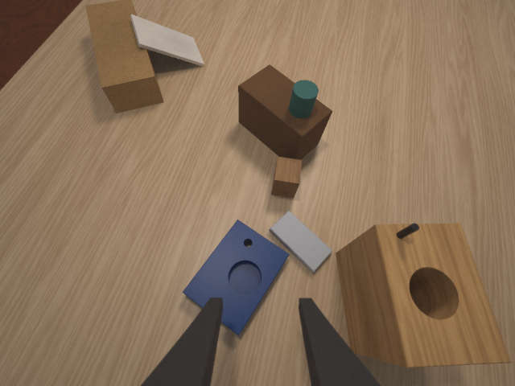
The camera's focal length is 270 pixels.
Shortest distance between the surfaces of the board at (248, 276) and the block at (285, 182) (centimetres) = 4
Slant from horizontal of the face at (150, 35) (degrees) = 32
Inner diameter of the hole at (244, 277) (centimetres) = 3
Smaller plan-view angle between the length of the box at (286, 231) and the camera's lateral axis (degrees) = 45
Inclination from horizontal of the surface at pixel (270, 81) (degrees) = 0
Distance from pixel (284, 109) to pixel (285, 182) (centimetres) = 6
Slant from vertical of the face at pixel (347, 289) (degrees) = 0
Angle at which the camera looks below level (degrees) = 65
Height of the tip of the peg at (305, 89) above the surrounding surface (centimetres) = 2
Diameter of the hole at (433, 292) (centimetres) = 3
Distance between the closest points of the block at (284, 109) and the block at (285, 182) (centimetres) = 1
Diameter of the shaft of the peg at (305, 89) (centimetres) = 2
